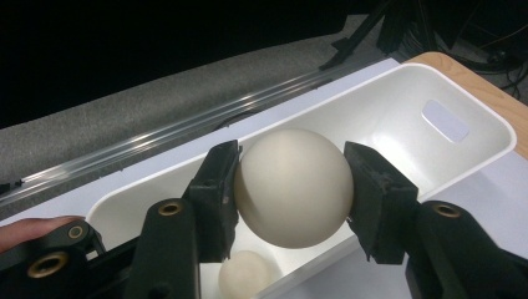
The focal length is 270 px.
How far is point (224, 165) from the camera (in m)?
0.09
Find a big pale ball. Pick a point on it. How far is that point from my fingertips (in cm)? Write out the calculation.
Where the fingertips would meet: pixel (285, 165), depth ~ 11.2 cm
Big pale ball: pixel (293, 187), depth ~ 8.0 cm
Ahead = object depth - fingertip depth = 8.0 - 11.2 = -3.2 cm
Right of the fingertips ~ 0.0 cm
Down from the fingertips ~ 0.5 cm
Straight-line distance = sqrt(ahead**2 + right**2 + down**2) = sqrt((-3.2)**2 + 0.0**2 + 0.5**2) = 3.2 cm
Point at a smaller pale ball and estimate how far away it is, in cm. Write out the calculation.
Position in the image: (245, 275)
Opposite edges: (219, 274), (280, 274)
Apparent span = 280 - 219 = 61 px
True span ~ 5.1 cm
Distance from the camera = focal length * true span / apparent span = 270 * 5.1 / 61 = 22.6 cm
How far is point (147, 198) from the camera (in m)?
0.19
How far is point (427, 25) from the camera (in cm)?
116.2
